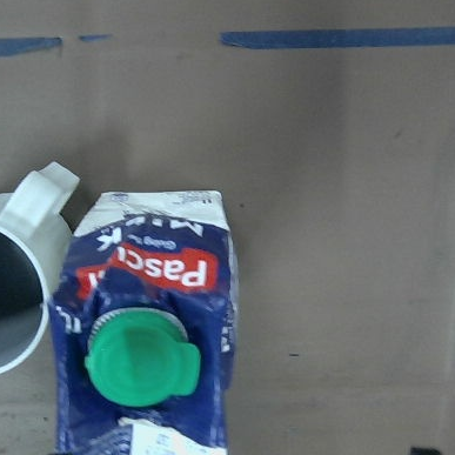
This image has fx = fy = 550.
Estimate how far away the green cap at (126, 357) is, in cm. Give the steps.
Real span ≈ 3.5 cm
Opposite edges: (87, 357), (199, 357)
Span in pixels = 199 − 87 = 112 px
Depth = focal length × real span ÷ span in pixels = 550 × 3.5 ÷ 112 = 17.2 cm
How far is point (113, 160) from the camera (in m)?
0.334
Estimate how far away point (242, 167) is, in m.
0.339
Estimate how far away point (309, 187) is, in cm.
34.5
